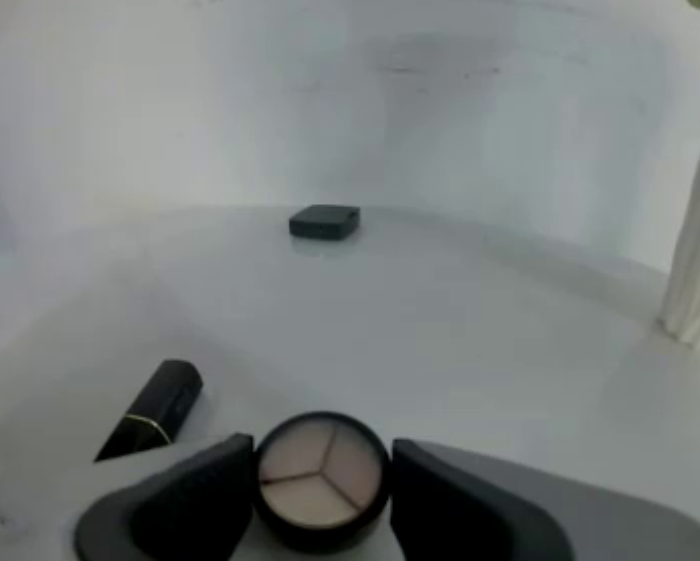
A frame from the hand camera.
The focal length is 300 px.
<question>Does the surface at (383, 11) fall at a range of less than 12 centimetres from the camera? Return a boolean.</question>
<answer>False</answer>
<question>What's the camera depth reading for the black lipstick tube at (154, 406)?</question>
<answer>10.9 centimetres.</answer>
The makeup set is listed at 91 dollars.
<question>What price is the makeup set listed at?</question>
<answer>91 dollars</answer>
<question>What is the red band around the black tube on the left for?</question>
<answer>The band is gold, not red.</answer>
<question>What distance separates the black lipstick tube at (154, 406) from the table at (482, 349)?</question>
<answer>17.3 centimetres.</answer>
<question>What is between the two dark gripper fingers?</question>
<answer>A round palette with three sections</answer>
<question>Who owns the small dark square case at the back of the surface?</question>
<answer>The photo can't show who owns it.</answer>
